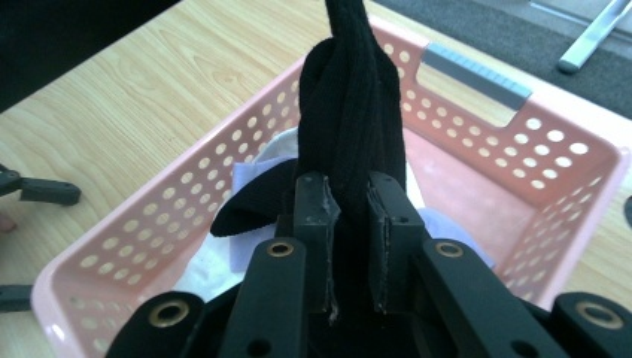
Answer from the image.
- Can you tell if point 541,87 is closer to the camera than the basket at pixel 522,140?
- Nope.
- How far off is point 576,170 from whoever took this picture?
- ~21.6 centimeters.
- Please report the distance between the lens and point 315,126.
- ~10.2 centimeters.
- How much is the distance from the basket at pixel 522,140 to point 57,82?
- ~47.6 centimeters.
